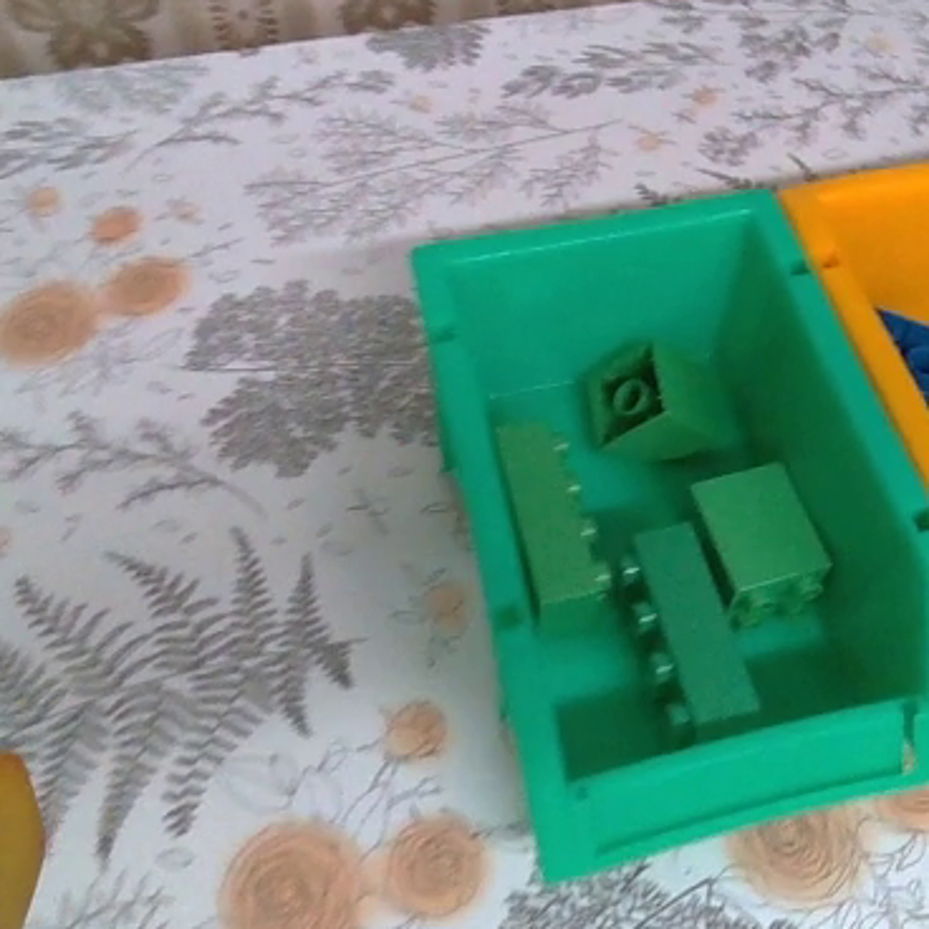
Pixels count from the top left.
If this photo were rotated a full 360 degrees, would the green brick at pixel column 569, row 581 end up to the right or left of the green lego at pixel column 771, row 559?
left
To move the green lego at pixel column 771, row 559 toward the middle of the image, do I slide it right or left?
left
